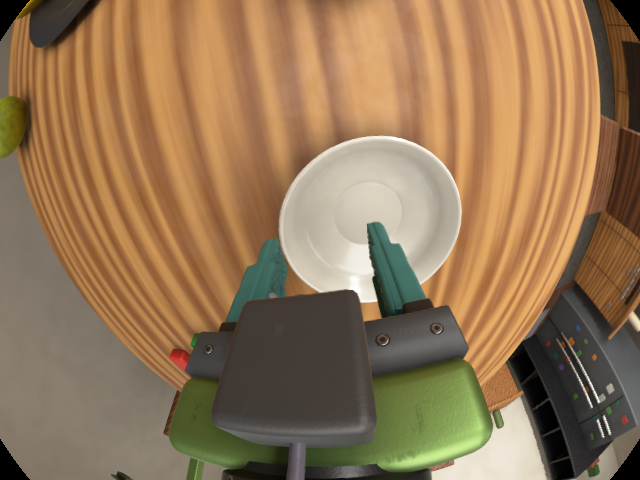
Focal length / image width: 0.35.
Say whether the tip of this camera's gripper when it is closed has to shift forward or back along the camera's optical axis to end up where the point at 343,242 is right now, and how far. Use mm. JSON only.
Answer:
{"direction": "forward", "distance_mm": 101}

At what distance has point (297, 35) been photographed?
5.93 inches

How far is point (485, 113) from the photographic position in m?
0.179

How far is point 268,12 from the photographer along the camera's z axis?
135 mm

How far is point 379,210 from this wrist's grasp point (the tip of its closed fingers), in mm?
108

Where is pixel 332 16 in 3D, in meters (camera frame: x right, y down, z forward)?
(0.012, -0.209, 0.139)

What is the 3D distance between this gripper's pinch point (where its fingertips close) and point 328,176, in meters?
0.085

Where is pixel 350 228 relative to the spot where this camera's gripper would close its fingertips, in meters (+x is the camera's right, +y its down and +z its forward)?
(0.031, -0.018, 0.093)

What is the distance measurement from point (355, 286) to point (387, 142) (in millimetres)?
164

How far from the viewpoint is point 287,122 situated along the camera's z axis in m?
0.198

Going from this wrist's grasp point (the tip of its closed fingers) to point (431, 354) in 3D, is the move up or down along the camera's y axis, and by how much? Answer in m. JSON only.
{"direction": "down", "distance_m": 0.028}

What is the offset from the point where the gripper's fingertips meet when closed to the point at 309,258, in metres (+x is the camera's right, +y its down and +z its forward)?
(-0.015, 0.015, 0.089)

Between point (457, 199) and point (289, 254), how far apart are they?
17.1cm

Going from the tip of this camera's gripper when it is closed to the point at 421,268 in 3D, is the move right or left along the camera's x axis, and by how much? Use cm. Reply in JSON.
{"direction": "right", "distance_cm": 11.3}

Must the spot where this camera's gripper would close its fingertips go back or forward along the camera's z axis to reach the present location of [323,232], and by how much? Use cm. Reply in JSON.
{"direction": "forward", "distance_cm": 9.0}

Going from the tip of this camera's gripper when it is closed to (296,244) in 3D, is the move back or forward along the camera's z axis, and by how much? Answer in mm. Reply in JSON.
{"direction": "forward", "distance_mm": 73}

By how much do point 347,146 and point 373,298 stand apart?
17.0 cm

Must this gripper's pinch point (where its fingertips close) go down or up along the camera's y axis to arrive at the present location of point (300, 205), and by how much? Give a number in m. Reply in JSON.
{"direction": "up", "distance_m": 0.039}

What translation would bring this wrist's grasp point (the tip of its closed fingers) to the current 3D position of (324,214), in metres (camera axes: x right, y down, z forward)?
(0.001, -0.032, 0.080)

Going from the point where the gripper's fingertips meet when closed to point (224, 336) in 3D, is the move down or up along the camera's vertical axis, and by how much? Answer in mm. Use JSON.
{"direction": "down", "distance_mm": 31}
